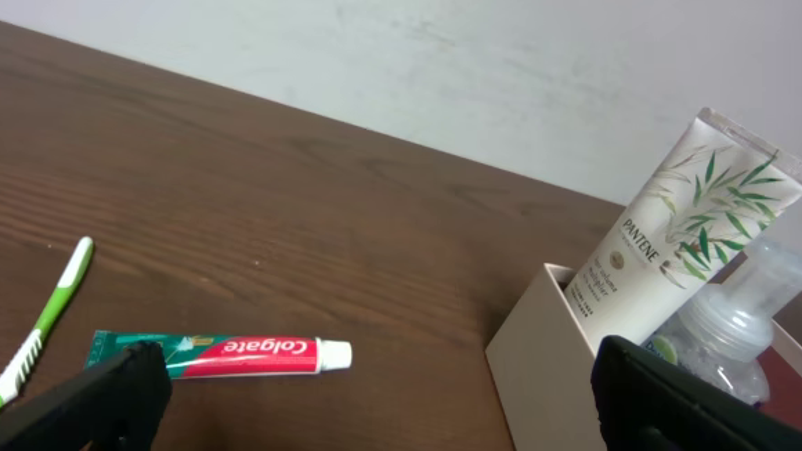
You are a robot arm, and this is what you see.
- If the camera had to face away from the bottle at (712, 339), which way would it rotate, left or right?
- Left
- With a dark bar growing down from the image's top, would the bottle at (712, 339) stay uncovered longer than the Pantene tube at (728, 180)?
- Yes
- In a horizontally flipped, selfie-style version of this photo, is the bottle at (712, 339) on the right or left?
- Left
